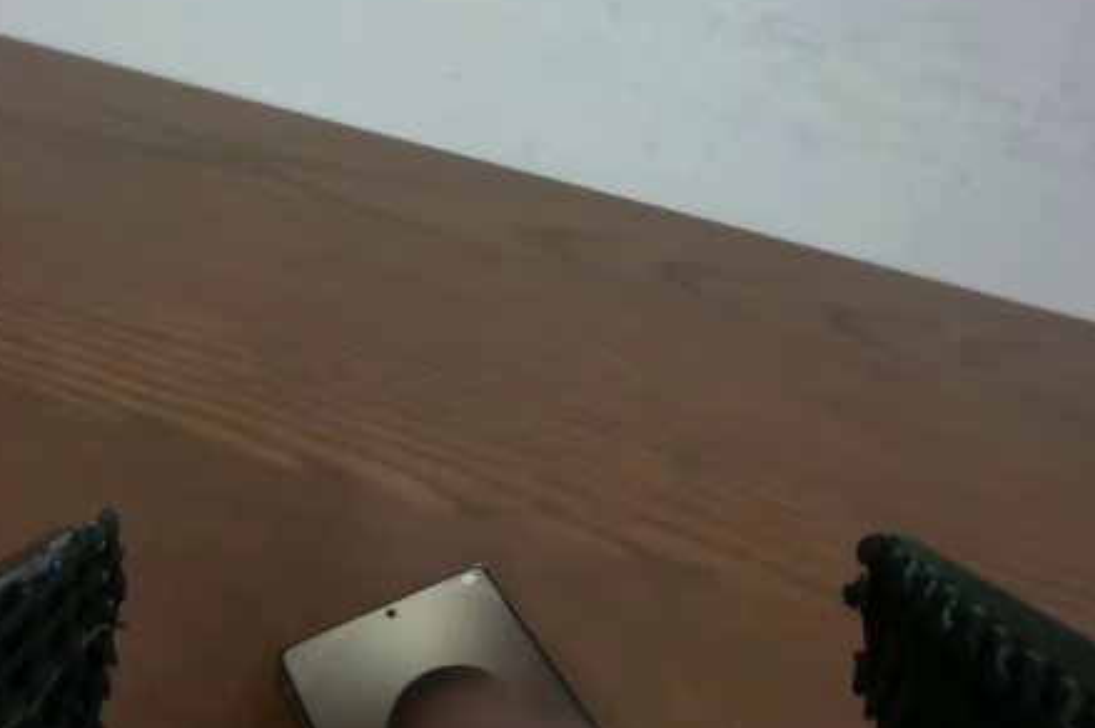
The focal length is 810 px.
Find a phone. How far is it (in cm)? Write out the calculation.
Position in the image: (432, 669)
Endpoints: (285, 653), (542, 653)
Span in pixels = 542 − 285 = 257 px
Physical span ≈ 8.1 cm
Depth = focal length × physical span ÷ span in pixels = 810 × 8.1 ÷ 257 = 25.5 cm
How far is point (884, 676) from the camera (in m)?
0.09
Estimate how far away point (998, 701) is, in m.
0.07
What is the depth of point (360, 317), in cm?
41.4
